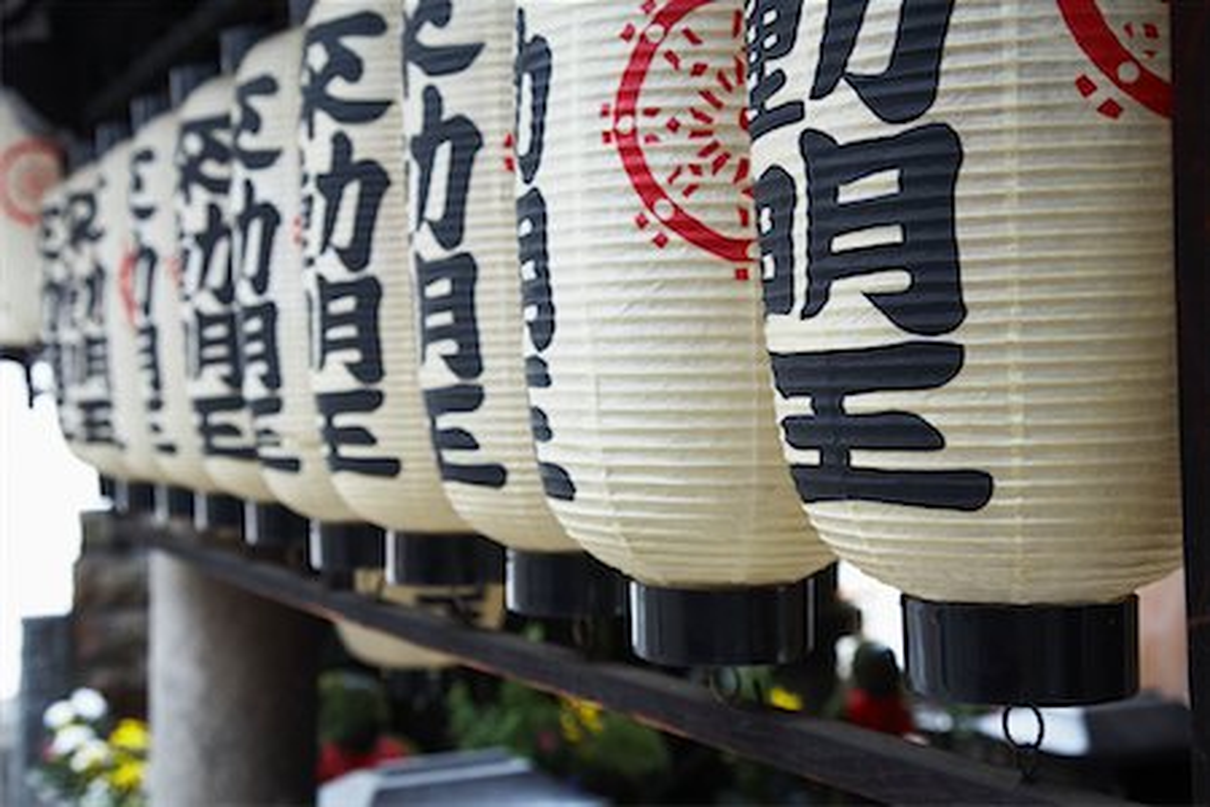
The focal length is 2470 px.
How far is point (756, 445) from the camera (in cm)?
174.2
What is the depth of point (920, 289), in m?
1.501
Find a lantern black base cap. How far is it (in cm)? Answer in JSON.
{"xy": [1023, 652], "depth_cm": 158.7}
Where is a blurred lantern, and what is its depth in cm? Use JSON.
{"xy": [275, 289], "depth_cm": 266.1}
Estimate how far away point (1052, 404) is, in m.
1.493
